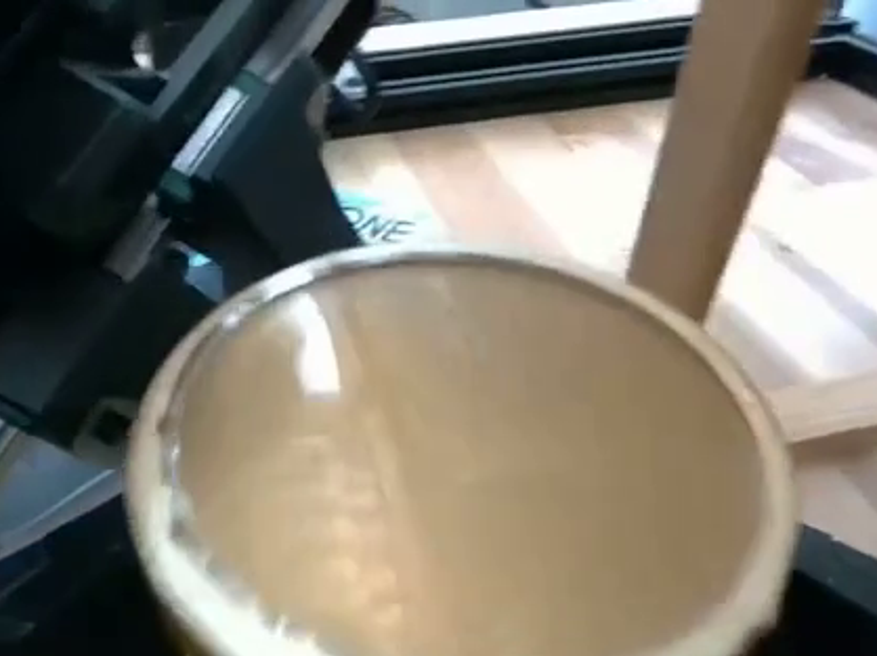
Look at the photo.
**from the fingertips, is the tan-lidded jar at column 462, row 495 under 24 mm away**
no

